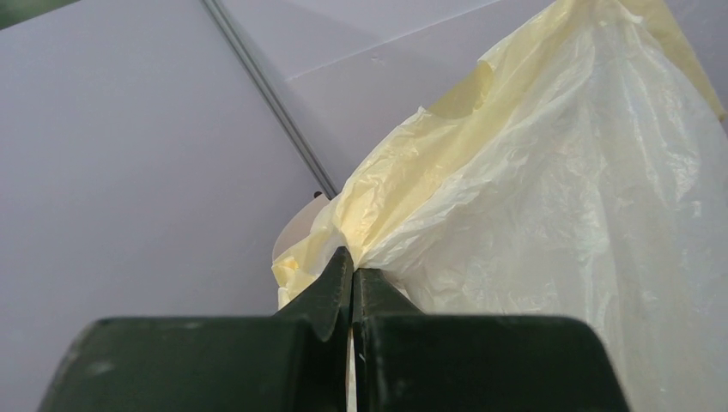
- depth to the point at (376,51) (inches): 30
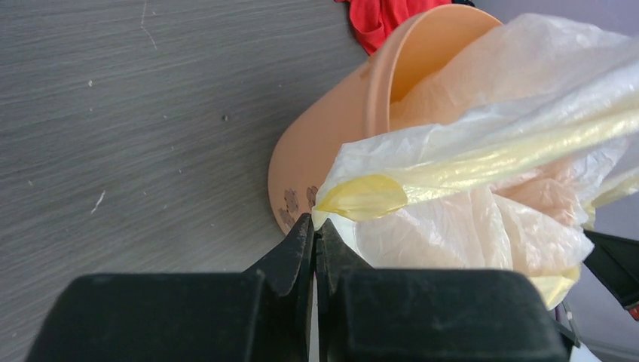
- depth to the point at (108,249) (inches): 13
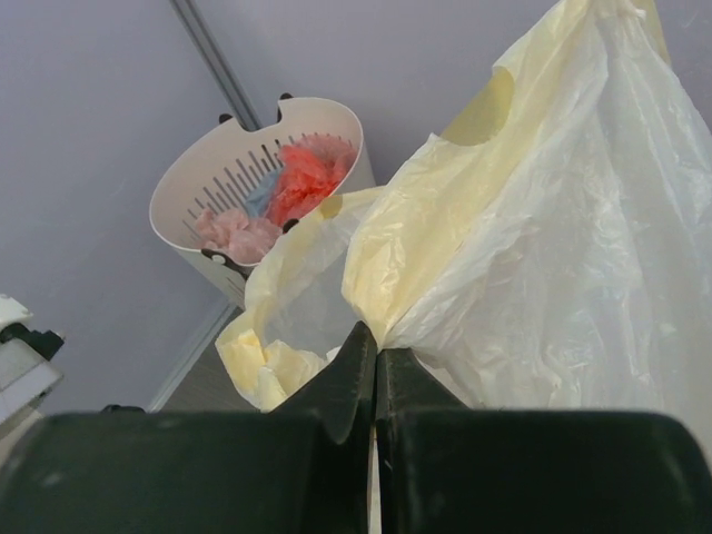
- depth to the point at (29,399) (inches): 7
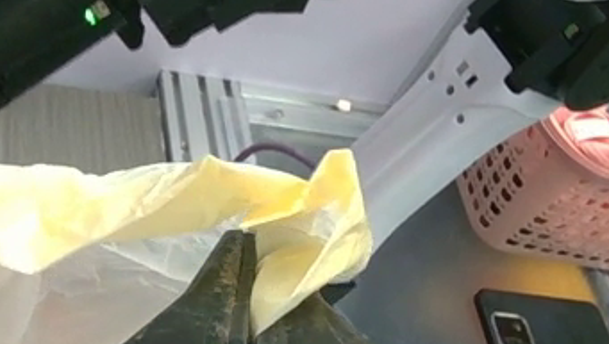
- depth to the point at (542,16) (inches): 16
